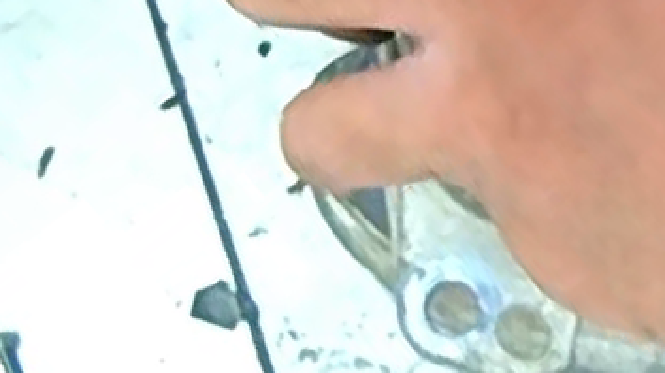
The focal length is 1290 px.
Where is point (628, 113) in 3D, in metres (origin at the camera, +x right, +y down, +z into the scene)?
(0.036, -0.009, 0.158)

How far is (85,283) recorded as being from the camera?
0.426 meters

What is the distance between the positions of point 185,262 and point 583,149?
27.9 centimetres

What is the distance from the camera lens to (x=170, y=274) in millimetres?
427

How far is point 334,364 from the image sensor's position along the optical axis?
0.421 m

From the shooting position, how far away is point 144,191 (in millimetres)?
435

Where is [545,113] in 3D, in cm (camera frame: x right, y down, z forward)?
(2.7, -0.9, 16.4)

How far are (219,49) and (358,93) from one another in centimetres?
26.3

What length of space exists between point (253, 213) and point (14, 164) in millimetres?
83

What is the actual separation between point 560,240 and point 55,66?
308 millimetres

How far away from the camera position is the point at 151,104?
0.444m

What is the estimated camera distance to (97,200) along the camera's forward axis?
433 mm

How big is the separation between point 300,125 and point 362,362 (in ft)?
0.763

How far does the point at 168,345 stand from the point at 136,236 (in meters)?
0.038

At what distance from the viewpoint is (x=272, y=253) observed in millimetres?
430

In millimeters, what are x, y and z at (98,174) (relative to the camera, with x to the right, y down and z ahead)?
(-79, -4, 436)

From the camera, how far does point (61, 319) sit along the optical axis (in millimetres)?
421

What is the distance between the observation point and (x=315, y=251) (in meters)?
0.430
